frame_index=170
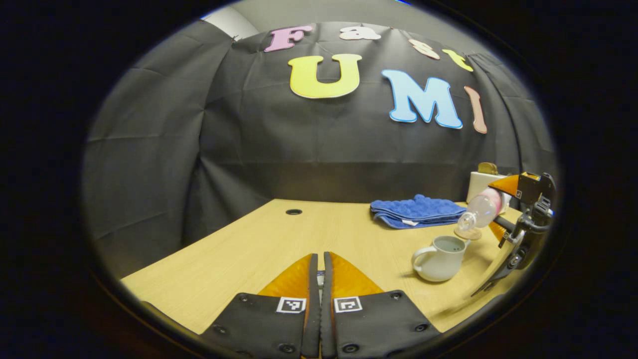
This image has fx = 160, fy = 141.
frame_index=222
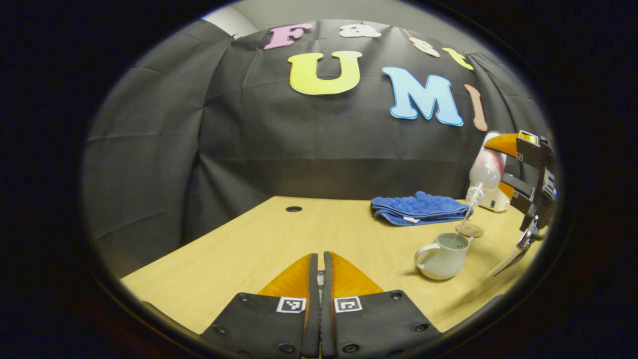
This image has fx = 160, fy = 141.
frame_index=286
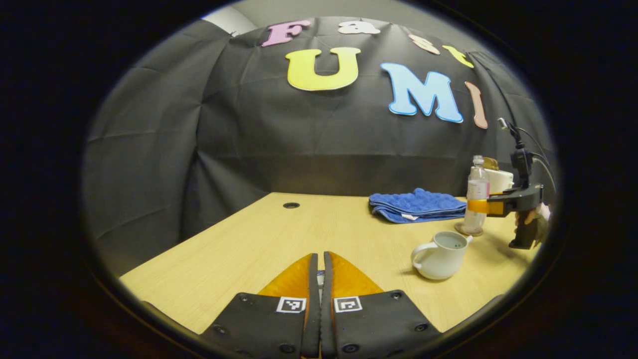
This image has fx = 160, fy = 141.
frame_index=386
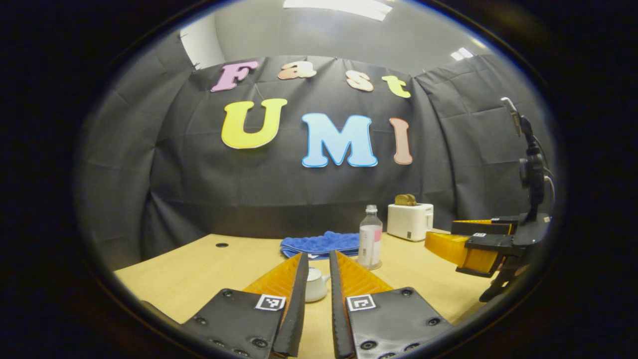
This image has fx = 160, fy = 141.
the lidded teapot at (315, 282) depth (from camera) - 23.4 centimetres
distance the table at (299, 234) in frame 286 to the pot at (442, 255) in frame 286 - 28.4 centimetres
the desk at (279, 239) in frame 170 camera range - 33.3 centimetres
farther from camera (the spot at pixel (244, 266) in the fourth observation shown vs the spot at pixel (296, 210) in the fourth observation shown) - The spot at pixel (296, 210) in the fourth observation shown
